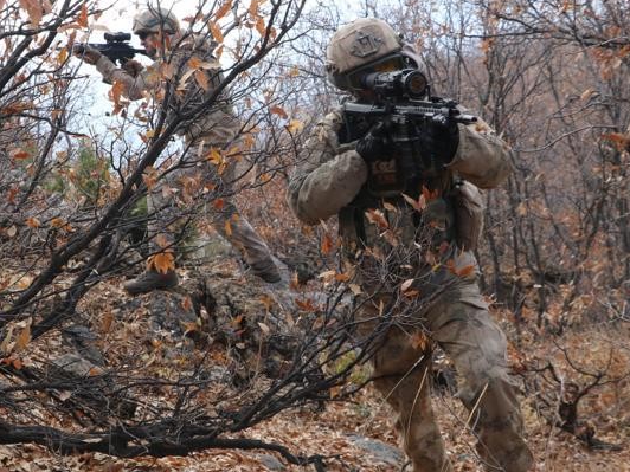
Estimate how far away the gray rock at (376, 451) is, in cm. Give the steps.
Edge pixels: (350, 443), (404, 456)
Actual size ≈ 35.6 cm
Size in pixels = √((404 - 350)² + (456 - 443)²) = 56 px
Focal length ≈ 910 px
Depth = focal length × actual size / size in pixels = 910 × 35.6 / 56 = 578.5 cm
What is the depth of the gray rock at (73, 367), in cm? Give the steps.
Edge pixels: (55, 357), (98, 375)
Actual size ≈ 25.1 cm
Size in pixels = √((98 - 55)² + (375 - 357)²) = 47 px
Depth = focal length × actual size / size in pixels = 910 × 25.1 / 47 = 486.0 cm
